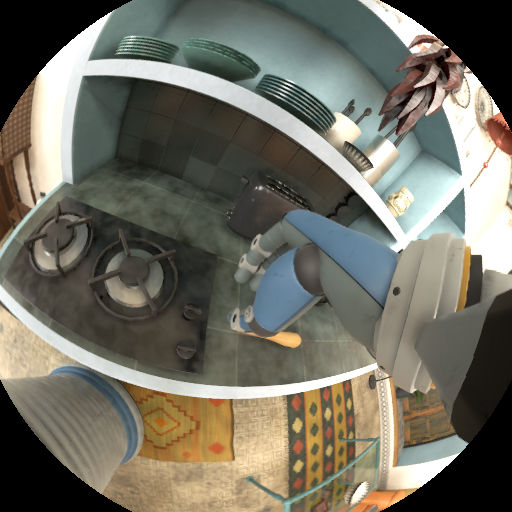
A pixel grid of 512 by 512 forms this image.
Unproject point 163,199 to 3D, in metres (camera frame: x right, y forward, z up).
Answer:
(-0.299, 0.477, 0.182)

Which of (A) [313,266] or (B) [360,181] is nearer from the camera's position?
(A) [313,266]

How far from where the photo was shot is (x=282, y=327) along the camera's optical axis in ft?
0.460

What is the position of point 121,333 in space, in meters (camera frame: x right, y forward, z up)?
(-0.242, 0.219, -0.139)

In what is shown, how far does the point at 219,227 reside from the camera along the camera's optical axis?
0.540 metres

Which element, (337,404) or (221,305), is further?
(337,404)

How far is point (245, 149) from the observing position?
1.697 feet

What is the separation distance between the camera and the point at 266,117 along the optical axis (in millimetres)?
255

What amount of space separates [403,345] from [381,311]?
22 millimetres

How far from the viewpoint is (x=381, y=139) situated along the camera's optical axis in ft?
1.147

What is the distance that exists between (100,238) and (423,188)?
1.084 meters

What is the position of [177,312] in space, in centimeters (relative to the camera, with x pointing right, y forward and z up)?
(-15.9, 30.9, -11.4)

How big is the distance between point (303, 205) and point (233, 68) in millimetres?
464

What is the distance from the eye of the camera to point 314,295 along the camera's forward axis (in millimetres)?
115

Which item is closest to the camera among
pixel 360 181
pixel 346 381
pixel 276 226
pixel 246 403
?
pixel 276 226

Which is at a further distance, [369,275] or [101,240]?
[101,240]

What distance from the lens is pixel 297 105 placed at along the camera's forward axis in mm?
248

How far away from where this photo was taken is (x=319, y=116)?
26.3cm

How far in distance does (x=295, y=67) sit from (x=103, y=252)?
73.7 centimetres

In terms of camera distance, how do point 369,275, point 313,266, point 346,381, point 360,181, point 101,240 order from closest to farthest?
1. point 369,275
2. point 313,266
3. point 101,240
4. point 360,181
5. point 346,381

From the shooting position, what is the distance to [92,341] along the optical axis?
0.570 feet

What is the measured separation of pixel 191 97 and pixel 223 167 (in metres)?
0.295

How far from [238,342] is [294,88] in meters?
0.555
